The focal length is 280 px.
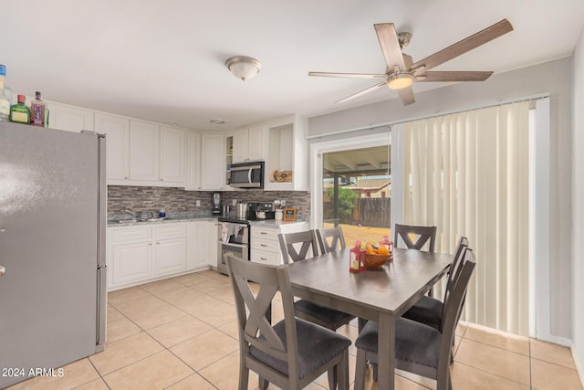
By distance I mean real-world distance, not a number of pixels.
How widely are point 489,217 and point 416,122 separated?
1.21 metres

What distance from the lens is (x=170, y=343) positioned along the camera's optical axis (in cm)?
240

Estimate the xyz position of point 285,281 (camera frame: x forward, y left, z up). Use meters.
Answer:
(1.22, 0.03, -0.38)

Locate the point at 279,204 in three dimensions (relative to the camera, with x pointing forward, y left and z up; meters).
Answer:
(4.52, 0.20, -0.15)

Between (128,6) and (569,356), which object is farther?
(569,356)

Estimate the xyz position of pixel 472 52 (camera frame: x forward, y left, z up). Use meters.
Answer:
(2.22, -1.45, 1.15)

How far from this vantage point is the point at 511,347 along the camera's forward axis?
7.61 ft

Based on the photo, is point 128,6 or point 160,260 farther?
point 160,260

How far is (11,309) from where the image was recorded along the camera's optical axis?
1.85m

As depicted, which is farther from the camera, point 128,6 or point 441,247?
point 441,247

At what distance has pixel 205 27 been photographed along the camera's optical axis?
6.28 ft

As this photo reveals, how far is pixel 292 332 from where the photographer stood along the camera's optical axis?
127 centimetres

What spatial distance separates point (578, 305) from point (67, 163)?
393cm

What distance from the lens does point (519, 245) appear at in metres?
2.45

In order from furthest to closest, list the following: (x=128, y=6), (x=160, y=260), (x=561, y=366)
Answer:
(x=160, y=260) > (x=561, y=366) > (x=128, y=6)

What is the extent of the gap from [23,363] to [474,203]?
387 centimetres

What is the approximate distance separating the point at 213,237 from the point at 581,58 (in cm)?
468

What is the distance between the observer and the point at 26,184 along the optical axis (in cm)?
189

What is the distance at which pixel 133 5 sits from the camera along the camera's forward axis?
1702 mm

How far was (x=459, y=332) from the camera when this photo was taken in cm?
260

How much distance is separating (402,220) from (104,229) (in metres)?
2.95

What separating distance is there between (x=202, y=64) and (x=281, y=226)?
215 cm

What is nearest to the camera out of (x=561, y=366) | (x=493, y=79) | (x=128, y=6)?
(x=128, y=6)
